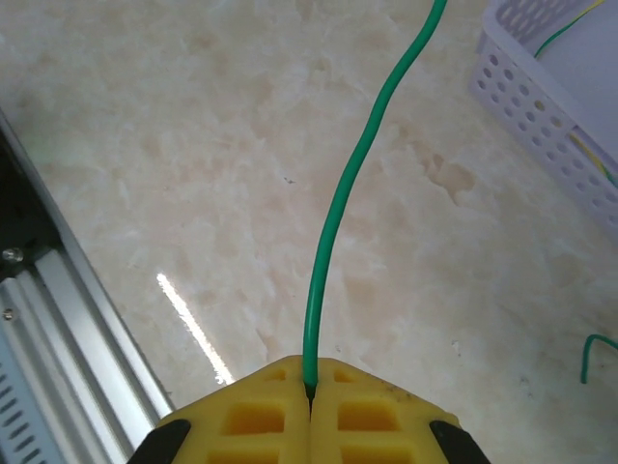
Which one is more distant from the lens: the surface at [124, 28] or the surface at [375, 210]? Use a full sentence.
Answer:
Measured from the camera, the farther of the surface at [124, 28] and the surface at [375, 210] is the surface at [124, 28].
The surface at [304, 419] from the surface at [124, 28], distance? Answer in cm. Use a full sentence.
Answer:
The Euclidean distance from the surface at [304, 419] to the surface at [124, 28] measures 42.5 centimeters.
So how far away from us is the surface at [375, 411] in this picture? Answer in cm. Use a full sentence.
Answer:
From the viewpoint of this photo, the surface at [375, 411] is 7.1 centimeters away.
Is the gap between the camera and the surface at [591, 426] smaller than 10 centimeters? Return a boolean.
Answer:
False
What depth does the camera see the surface at [145, 181] at? Answer in cm. Use a full sentence.
Answer:
Looking through the camera, the surface at [145, 181] is about 33.0 centimeters away.
Is the surface at [350, 26] nearer to the camera than the surface at [304, 419], or the other way round? Use a full sentence.
Answer:
Comparing how far the surface at [304, 419] and the surface at [350, 26] are from the camera, the nearer is the surface at [304, 419].
